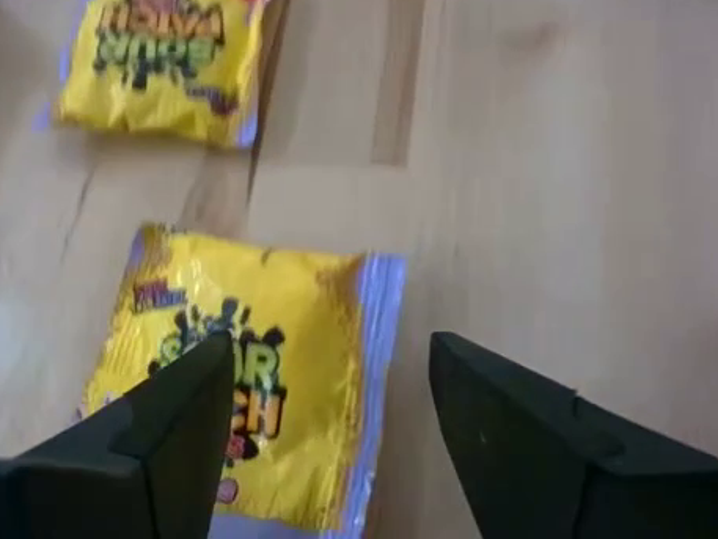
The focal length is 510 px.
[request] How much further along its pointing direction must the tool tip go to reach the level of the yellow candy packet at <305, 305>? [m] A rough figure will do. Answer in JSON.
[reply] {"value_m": 0.01}
